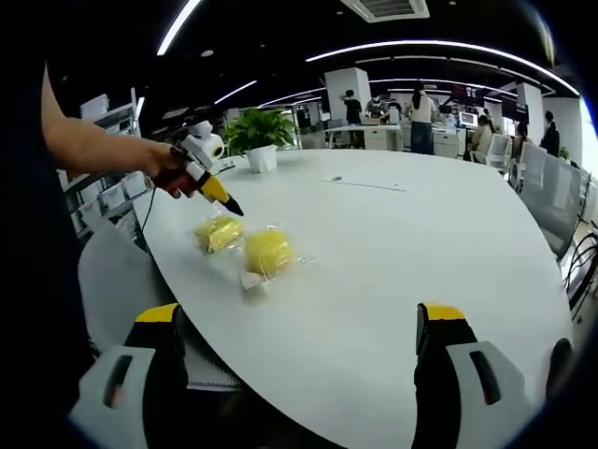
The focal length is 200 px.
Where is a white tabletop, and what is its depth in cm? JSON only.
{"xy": [420, 271], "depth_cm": 25.3}
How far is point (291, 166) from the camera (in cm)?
99.5
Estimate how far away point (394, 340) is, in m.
0.171
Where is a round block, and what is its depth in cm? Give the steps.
Position in the image: (267, 251)
Endpoints: (245, 259), (291, 246)
Span in the image = sqrt((291 - 245)**2 + (259 - 246)**2) = 48 px
Real span ~ 7.9 cm
Depth = focal length * real span / span in the image = 200 * 7.9 / 48 = 32.9 cm
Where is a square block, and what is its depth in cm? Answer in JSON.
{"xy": [218, 231], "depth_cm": 40.0}
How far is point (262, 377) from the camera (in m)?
0.155
